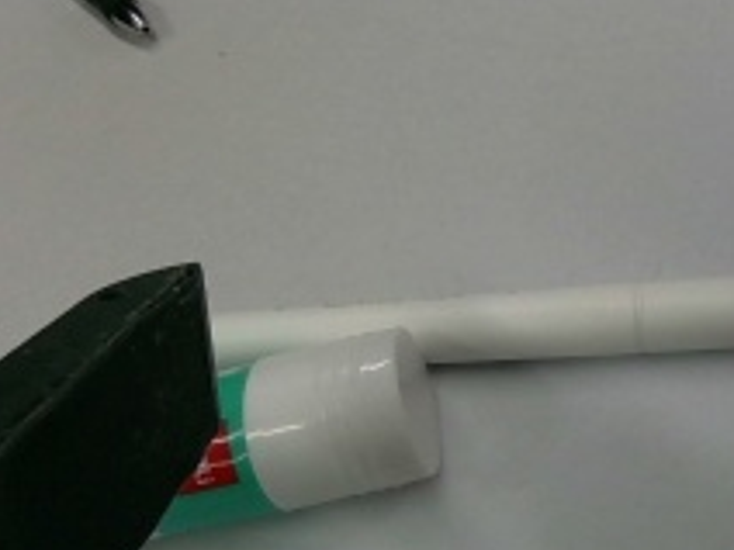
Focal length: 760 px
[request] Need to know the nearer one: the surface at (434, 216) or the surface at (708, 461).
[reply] Going with the surface at (708, 461).
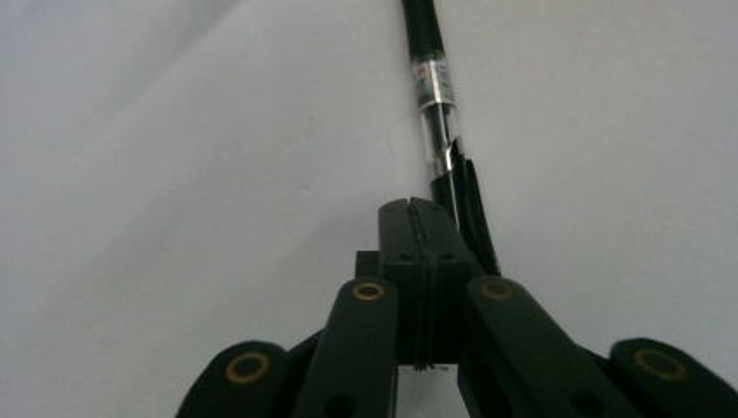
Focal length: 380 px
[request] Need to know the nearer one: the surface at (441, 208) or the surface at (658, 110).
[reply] Going with the surface at (441, 208).
